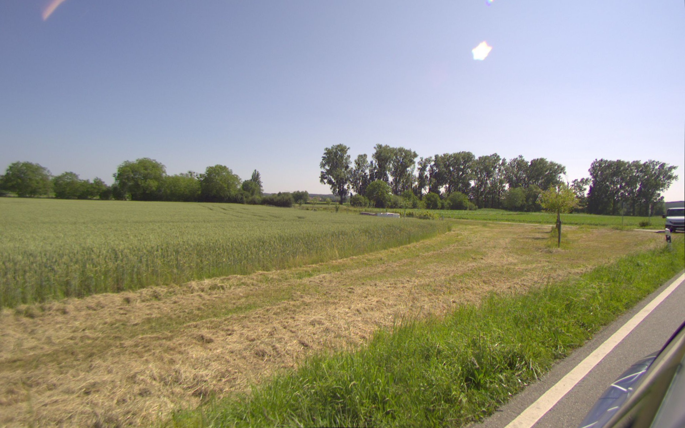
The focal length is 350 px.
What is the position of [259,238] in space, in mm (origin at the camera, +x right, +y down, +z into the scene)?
(-2640, 925, 11962)

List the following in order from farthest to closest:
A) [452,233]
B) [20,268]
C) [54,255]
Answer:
[452,233], [54,255], [20,268]

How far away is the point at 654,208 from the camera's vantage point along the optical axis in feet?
129

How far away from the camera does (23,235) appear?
432 inches

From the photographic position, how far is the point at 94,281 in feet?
24.0

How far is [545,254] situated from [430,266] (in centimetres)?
863

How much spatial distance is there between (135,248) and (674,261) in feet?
46.8

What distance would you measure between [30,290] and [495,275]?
11.0 metres

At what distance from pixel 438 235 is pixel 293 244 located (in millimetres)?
13502

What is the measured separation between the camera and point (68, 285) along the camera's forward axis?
7.06m

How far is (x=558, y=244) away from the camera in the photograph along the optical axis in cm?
1937

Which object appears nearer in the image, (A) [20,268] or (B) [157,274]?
(A) [20,268]

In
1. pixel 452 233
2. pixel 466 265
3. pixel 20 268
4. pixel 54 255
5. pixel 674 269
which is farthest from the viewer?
pixel 452 233

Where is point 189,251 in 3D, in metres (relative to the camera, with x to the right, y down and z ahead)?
(-3.94, 1.06, 9.40)

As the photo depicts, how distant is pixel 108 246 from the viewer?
28.8 feet

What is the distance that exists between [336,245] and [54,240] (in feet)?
27.8

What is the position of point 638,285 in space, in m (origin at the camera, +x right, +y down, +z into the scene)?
(5.82, 1.41, 6.85)

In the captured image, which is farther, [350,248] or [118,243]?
[350,248]

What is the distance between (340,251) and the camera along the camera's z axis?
1321 centimetres

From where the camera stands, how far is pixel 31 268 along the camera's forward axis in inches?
277

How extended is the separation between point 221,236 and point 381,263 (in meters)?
5.73

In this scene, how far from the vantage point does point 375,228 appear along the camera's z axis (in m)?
17.7

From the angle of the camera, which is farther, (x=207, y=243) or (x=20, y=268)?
(x=207, y=243)
